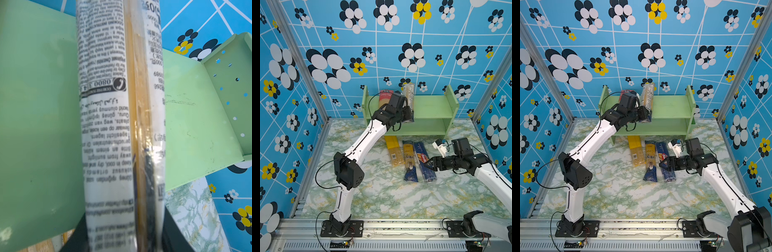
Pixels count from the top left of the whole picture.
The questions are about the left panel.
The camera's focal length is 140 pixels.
Which way, up or down in the wrist camera picture, should the jaws move so they point straight at the white-label spaghetti bag at (x=105, y=113)?
up
Sideways, where's the white-label spaghetti bag at (x=105, y=113) compared to the fingertips? [m]
0.009 meters to the left
